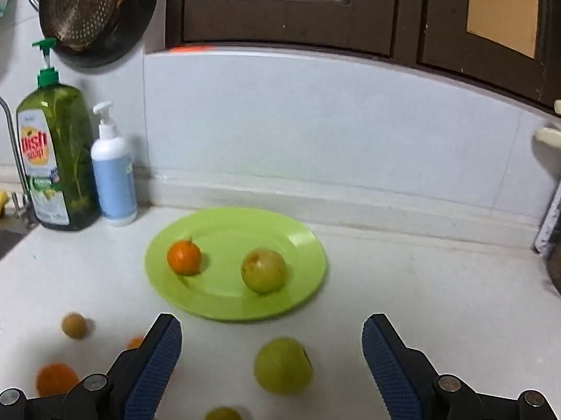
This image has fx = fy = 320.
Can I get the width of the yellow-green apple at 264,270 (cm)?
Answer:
The estimated width of the yellow-green apple at 264,270 is 5.1 centimetres.
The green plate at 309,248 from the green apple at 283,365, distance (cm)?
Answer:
The distance separating the green plate and the green apple at 283,365 is roughly 20.1 centimetres.
